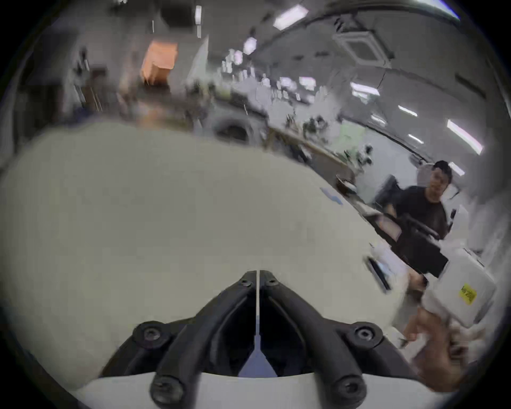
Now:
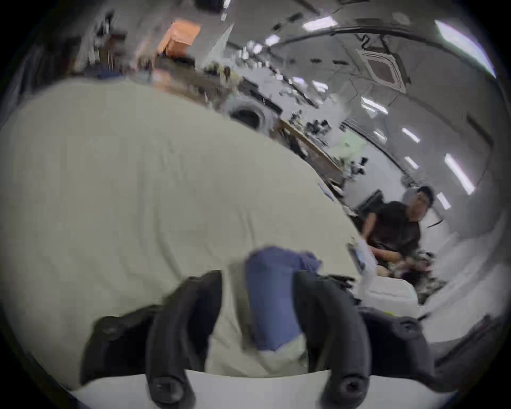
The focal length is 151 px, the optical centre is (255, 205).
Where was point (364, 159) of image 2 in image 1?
[368, 147]
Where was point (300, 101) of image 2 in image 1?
[292, 102]
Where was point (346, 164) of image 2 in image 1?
[352, 157]
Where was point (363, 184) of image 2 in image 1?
[373, 174]
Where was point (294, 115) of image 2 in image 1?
[289, 118]
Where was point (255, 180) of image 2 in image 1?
[220, 210]
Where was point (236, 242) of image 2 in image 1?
[171, 305]
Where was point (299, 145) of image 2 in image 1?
[300, 148]
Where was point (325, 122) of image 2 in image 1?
[320, 118]
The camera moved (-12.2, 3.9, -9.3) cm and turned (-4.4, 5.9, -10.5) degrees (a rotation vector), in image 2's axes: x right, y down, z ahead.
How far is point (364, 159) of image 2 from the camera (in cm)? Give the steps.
Match in image 1: (368, 147)
Lens distortion: too large to triangulate
Estimated depth ≈ 348.1 cm
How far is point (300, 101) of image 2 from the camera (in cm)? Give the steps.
Match in image 1: (292, 102)
Lens distortion: too large to triangulate
Estimated depth ≈ 654.0 cm
